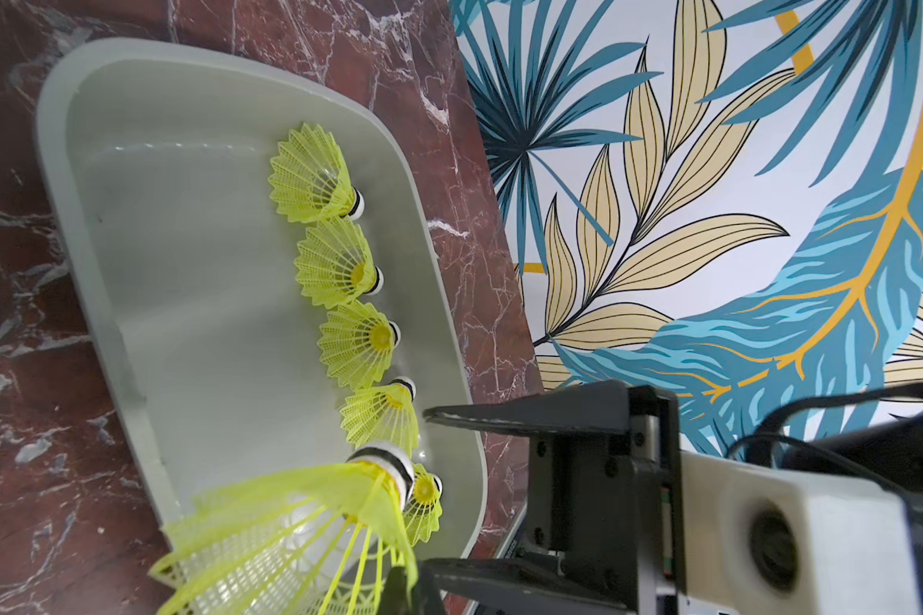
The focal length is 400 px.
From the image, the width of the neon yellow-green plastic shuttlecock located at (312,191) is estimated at 62 millimetres.
